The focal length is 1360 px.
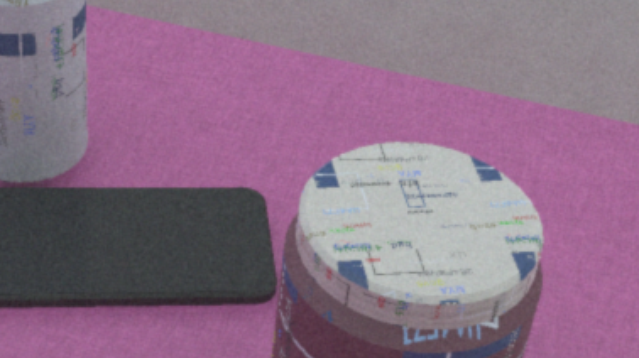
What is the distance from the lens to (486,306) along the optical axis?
1.405 ft

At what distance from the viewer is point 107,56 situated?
0.75 m

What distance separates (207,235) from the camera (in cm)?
63.2

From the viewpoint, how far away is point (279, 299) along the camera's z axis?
470 millimetres

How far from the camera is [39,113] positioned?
2.064ft

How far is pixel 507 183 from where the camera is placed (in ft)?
1.54
